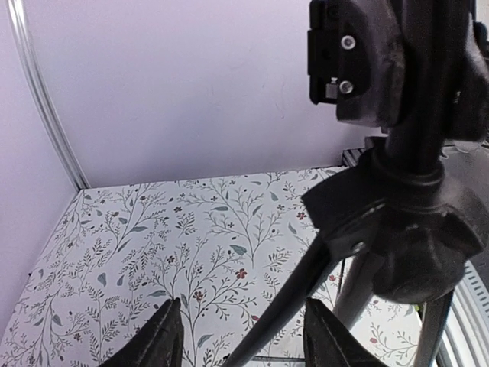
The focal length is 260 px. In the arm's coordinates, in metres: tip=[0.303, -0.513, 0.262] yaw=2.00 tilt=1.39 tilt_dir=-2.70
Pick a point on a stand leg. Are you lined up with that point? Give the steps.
Stand leg: pixel (435, 315)
Spot straight below the gripper: (252, 348)
Error right in the picture ≈ 0.085 m
Error up in the picture ≈ -0.015 m, ignoring height (the point only appears above the landing spot because of the viewpoint)
Picture right, in the arm's axes = (cos(yaw), sin(yaw)) = (cos(2.00), sin(2.00)) = (-0.416, 0.909)
Picture up, in the arm's axes = (-sin(yaw), cos(yaw)) = (-0.909, -0.416)
Move = error right × picture right + error up × picture up = 0.085 × (-0.416, 0.909) + (-0.015) × (-0.909, -0.416) = (-0.022, 0.084) m
New position = tip + move = (0.303, -0.513) + (-0.022, 0.084) = (0.281, -0.429) m
Distance to move = √((-0.022)² + 0.084²) = 0.087 m
Lined up (within 0.02 m)? 0.087 ≥ 0.02, so no
